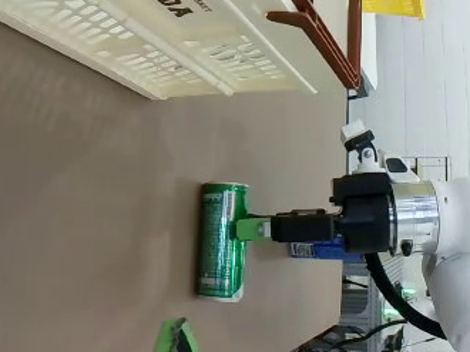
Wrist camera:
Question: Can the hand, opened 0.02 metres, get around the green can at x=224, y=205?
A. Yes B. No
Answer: B

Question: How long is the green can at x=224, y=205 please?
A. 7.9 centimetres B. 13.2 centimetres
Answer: B

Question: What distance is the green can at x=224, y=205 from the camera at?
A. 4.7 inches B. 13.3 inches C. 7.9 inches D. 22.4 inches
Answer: D

